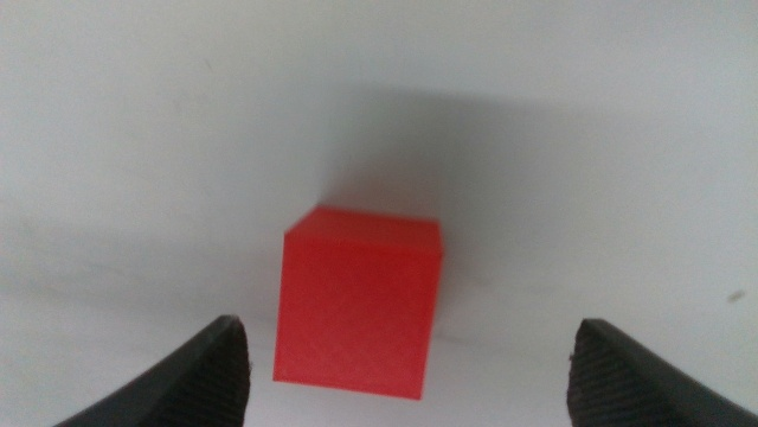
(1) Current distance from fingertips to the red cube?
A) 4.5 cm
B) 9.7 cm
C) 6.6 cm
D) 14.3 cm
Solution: A) 4.5 cm
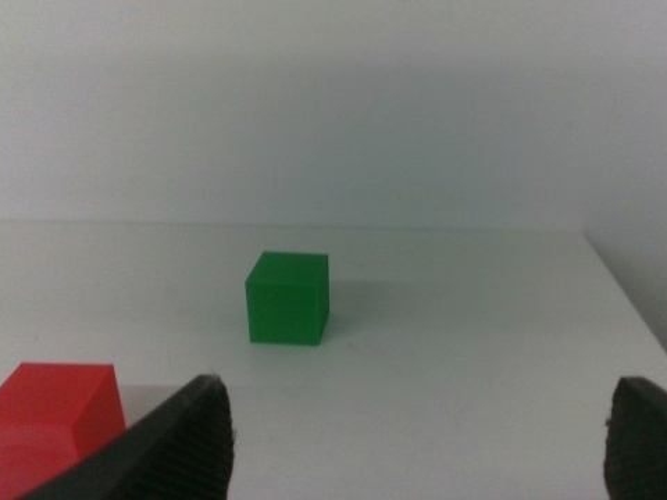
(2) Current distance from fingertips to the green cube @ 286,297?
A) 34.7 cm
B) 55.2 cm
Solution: A) 34.7 cm
